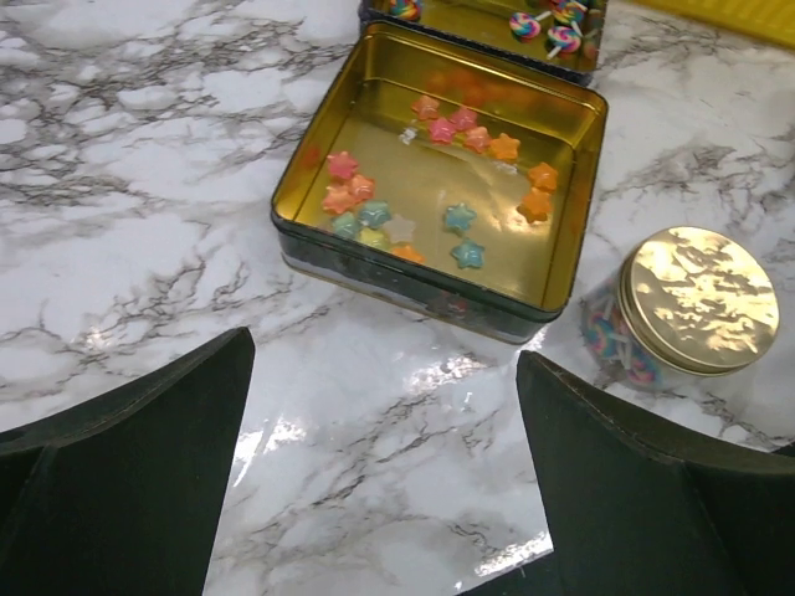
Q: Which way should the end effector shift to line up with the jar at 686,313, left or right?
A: right
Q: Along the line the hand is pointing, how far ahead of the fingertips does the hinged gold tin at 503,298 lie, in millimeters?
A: 86 mm
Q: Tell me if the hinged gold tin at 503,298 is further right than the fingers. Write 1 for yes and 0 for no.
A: 1
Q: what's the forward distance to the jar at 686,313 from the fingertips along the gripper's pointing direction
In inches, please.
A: 3.0 in
